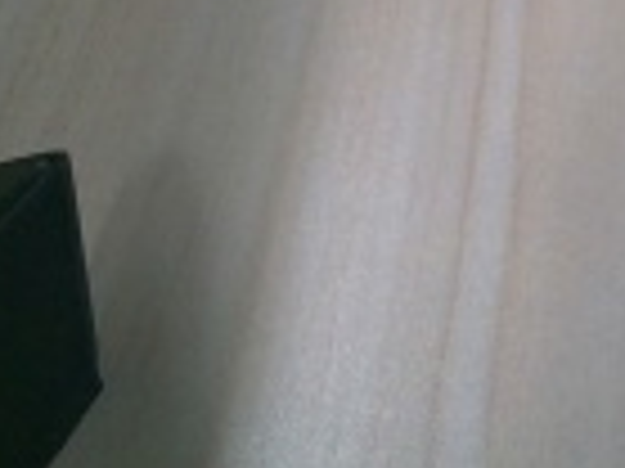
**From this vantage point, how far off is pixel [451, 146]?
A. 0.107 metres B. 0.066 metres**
A

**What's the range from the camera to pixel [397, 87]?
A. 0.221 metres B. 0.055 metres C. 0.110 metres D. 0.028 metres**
C

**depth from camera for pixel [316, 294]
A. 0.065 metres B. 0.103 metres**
B

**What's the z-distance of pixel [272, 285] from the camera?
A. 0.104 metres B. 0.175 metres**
A

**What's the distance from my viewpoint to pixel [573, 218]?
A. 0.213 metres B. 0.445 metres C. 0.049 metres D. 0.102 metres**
D

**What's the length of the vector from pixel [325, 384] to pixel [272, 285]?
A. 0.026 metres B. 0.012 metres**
B

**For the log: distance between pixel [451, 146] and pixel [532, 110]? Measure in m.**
0.010 metres

